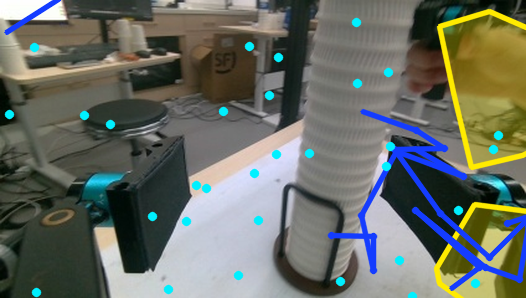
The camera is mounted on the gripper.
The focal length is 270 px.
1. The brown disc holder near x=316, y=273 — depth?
Along the camera's viewing axis, the brown disc holder near x=316, y=273 is 305 millimetres out.
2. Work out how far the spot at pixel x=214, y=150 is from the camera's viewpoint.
The spot at pixel x=214, y=150 appears at a camera distance of 1898 millimetres.
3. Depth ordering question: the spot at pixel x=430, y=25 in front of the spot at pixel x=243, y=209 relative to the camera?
Yes
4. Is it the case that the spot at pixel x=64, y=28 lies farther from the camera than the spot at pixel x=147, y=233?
Yes
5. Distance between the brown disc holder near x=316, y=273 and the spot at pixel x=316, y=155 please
The distance of the brown disc holder near x=316, y=273 from the spot at pixel x=316, y=155 is about 148 millimetres.
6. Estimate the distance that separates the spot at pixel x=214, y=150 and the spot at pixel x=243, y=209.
The distance of the spot at pixel x=214, y=150 from the spot at pixel x=243, y=209 is about 1504 millimetres.
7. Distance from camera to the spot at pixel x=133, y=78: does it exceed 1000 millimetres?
Yes
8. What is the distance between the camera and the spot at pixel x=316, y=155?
In this image, the depth of the spot at pixel x=316, y=155 is roughly 248 millimetres.
